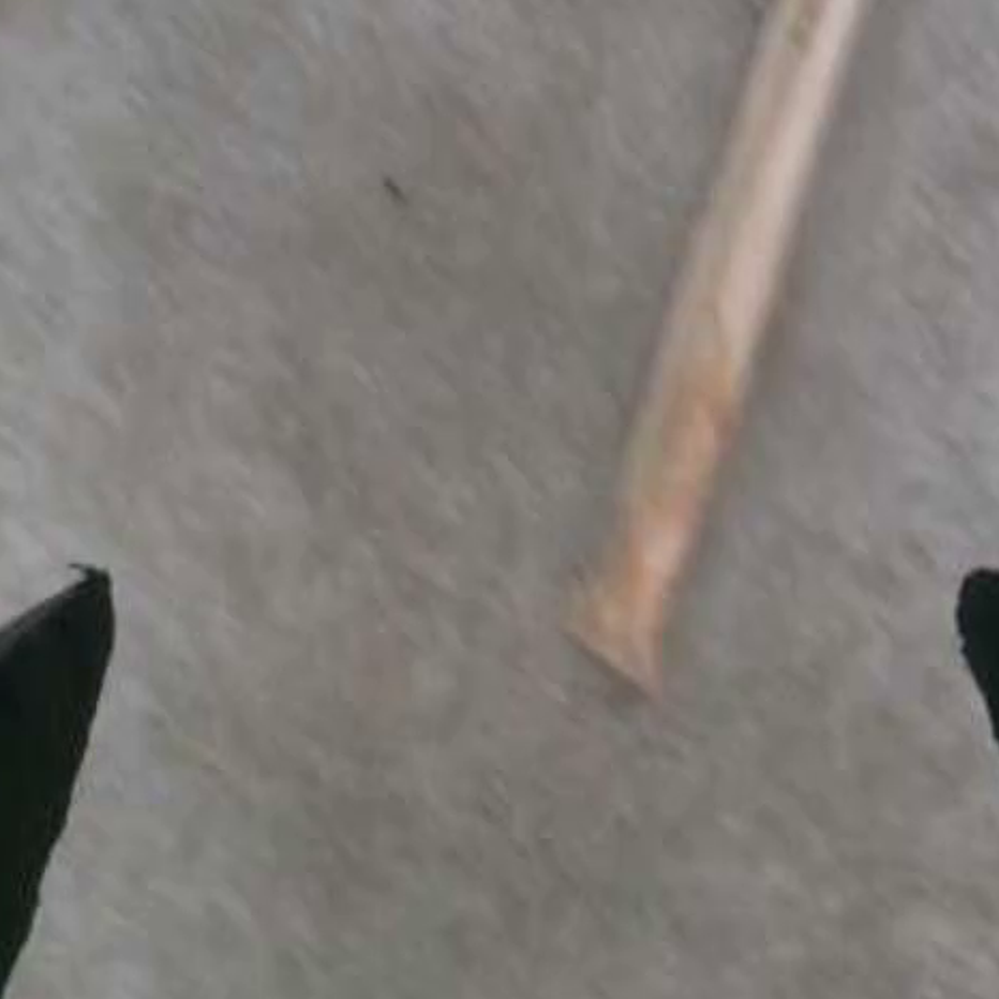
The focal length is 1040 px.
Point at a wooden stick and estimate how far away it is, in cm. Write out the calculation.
Pixel: (725, 296)
Endpoints: (694, 239), (783, 267)
Size in pixels = sqrt((783 - 694)^2 + (267 - 239)^2) = 93 px
Actual size ≈ 2.0 cm
Distance from the camera = focal length * actual size / size in pixels = 1040 * 2.0 / 93 = 22.4 cm
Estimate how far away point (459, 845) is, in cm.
23.5
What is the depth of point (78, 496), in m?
0.238
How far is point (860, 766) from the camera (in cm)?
22.6
